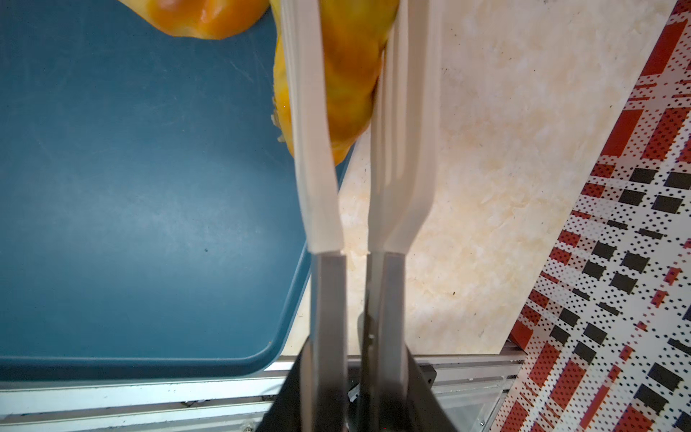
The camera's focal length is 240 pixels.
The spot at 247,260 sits 200 millimeters from the camera.
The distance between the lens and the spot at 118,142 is 149 millimeters.
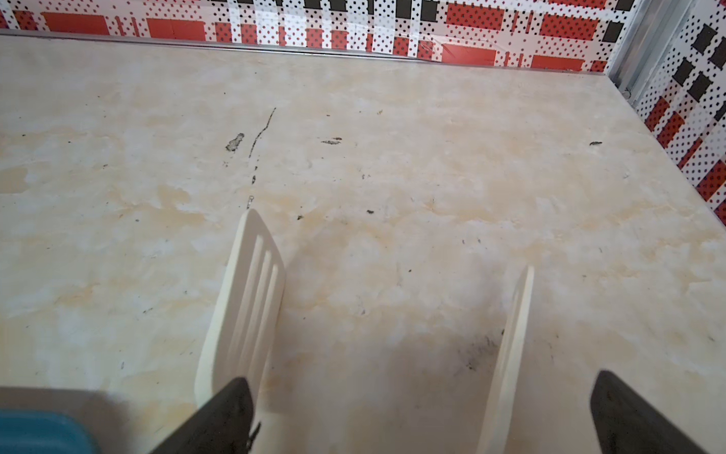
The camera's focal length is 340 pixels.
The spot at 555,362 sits 171 millimeters from the camera.
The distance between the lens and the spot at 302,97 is 330 millimeters.
